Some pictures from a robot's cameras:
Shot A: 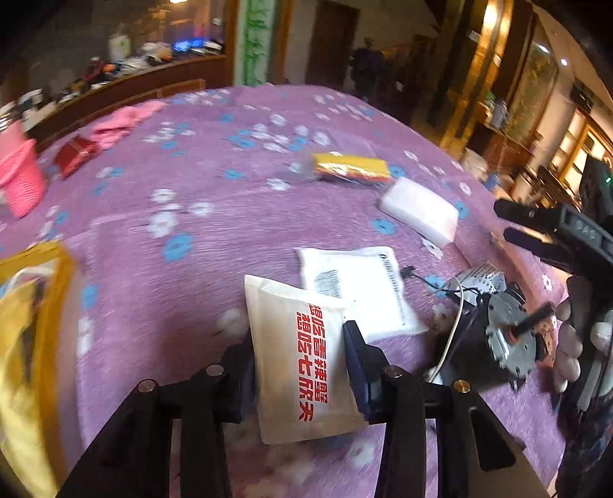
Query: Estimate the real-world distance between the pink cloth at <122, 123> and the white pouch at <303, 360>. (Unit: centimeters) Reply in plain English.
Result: Straight line: 46.4 cm.
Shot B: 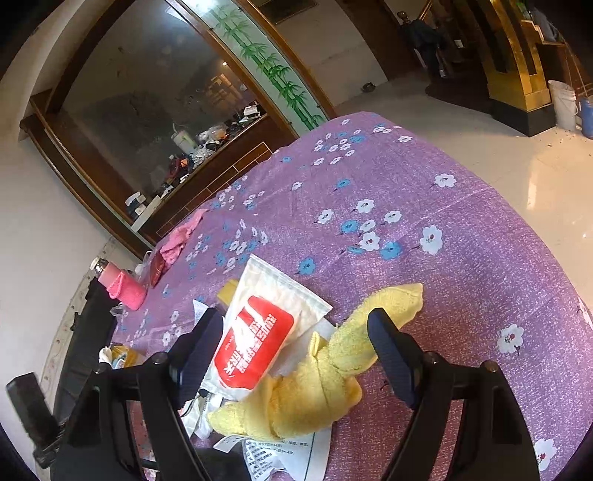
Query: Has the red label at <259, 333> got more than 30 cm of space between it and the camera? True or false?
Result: false
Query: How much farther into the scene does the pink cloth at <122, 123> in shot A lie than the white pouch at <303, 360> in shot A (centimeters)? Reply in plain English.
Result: Around 17.0 cm, I think.
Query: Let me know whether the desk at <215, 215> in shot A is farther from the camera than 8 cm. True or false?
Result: true
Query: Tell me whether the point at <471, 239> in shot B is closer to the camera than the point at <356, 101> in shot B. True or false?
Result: true
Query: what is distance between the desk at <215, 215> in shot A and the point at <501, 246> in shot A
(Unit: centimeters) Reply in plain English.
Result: I'd say 32.7 cm.
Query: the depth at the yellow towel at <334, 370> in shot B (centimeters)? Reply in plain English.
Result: 11.2 cm, roughly.
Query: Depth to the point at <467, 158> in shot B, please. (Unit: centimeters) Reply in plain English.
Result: About 113.6 cm from the camera.
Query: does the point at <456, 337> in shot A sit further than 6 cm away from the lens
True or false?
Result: true
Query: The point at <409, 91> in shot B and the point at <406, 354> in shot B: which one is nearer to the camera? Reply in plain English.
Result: the point at <406, 354> in shot B
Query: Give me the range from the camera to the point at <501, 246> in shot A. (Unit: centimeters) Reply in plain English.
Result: Looks like 21.9 cm.
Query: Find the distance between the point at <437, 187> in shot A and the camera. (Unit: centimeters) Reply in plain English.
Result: Roughly 26.7 cm.
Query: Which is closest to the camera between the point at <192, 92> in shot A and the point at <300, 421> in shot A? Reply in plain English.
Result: The nearer one is the point at <300, 421> in shot A.
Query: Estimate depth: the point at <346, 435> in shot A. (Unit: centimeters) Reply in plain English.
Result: It's 10.1 cm away.
